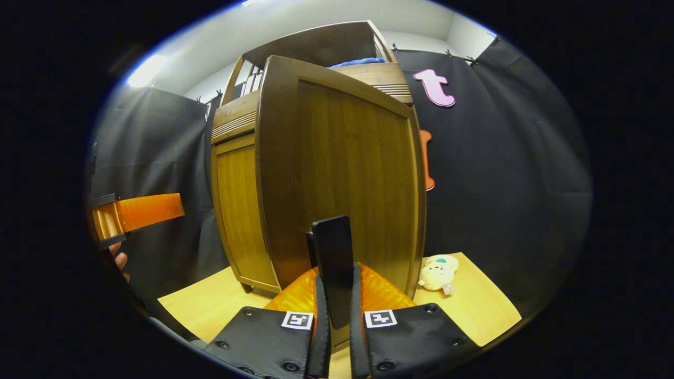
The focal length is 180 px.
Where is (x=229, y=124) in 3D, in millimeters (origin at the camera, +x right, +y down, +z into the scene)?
(-279, -196, 351)

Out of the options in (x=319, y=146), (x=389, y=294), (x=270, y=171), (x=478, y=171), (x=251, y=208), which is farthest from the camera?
(x=478, y=171)

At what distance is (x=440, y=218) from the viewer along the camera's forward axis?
26.19 inches

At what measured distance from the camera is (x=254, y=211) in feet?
1.17

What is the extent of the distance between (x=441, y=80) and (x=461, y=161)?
0.51 metres

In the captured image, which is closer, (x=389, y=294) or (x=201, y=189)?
(x=389, y=294)

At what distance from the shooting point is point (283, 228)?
0.13 m

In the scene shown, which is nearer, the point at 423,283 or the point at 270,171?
the point at 270,171

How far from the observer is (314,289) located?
0.10 meters

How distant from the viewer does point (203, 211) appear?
0.77 metres

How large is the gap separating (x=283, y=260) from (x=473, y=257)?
0.97 m

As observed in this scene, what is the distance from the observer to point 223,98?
0.39 metres

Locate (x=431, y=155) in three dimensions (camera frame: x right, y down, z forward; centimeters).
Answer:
(41.7, -17.4, 65.5)

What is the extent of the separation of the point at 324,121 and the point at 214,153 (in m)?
0.37

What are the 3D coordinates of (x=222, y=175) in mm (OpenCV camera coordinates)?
(-293, -41, 366)

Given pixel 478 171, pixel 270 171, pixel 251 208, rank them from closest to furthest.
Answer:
pixel 270 171
pixel 251 208
pixel 478 171

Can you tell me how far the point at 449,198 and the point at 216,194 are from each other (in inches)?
34.40

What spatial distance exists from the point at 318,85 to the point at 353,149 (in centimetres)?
9.3

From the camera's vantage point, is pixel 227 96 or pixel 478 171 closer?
pixel 227 96

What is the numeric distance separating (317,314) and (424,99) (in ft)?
2.97

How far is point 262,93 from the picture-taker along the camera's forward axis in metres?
0.11

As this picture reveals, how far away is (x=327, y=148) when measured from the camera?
6.46 inches

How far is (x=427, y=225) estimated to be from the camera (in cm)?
68.4
